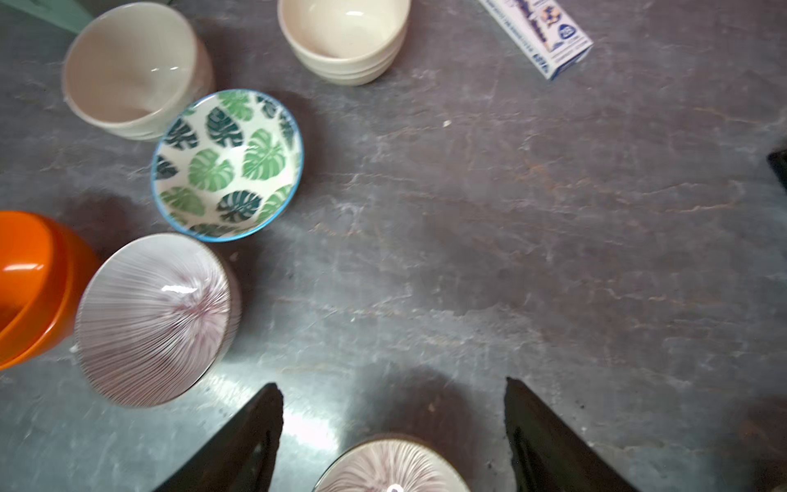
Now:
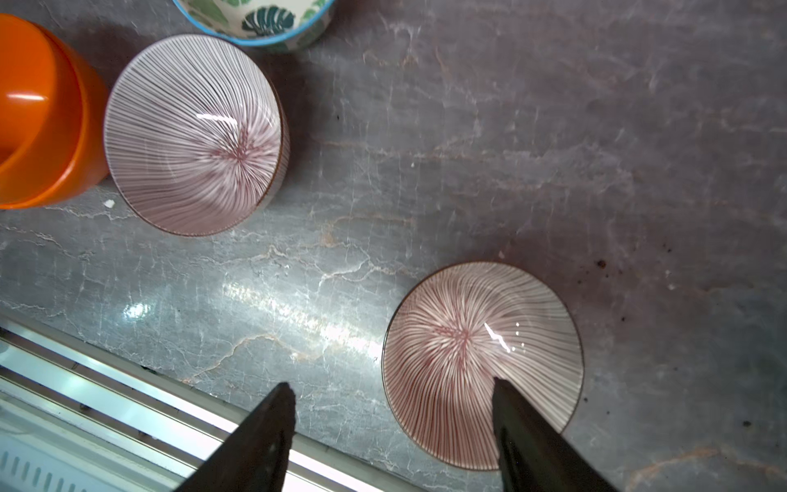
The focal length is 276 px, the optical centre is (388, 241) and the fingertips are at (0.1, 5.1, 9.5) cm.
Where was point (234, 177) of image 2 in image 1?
[192, 331]
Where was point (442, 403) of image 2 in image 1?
out of view
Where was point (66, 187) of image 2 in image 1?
[45, 342]
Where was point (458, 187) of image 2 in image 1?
[392, 341]
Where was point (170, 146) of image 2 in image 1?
[137, 308]
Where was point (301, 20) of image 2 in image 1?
[266, 204]
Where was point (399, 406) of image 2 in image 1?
out of view
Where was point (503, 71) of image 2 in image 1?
[429, 243]
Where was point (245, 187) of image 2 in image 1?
[200, 342]
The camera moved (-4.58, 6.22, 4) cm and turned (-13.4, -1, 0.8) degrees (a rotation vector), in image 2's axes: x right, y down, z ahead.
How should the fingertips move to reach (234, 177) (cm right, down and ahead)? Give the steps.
Same point in image 1: (192, 331)
Lens distortion: small, but non-square pixels can throw off triangulation
Depth by eye ≈ 20.7 cm
Right of the camera ≈ -11.6 cm
Down from the camera ≈ -4.5 cm
Offset = (right, down, depth) - fingertips = (-11.6, -4.5, 20.7) - (0.1, 5.1, 9.5) = (-11.7, -9.6, 11.2) cm
Between the fingers? no
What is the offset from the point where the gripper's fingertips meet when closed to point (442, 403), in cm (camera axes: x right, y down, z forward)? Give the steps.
Same point in image 1: out of view, so can't triangulate
Depth by eye ≈ 19.1 cm
Right of the camera ≈ 3.8 cm
Down from the camera ≈ 10.5 cm
Offset = (right, down, depth) - fingertips = (3.8, 10.5, 19.1) - (0.1, 5.1, 9.5) = (3.7, 5.4, 9.6) cm
Between the fingers? no
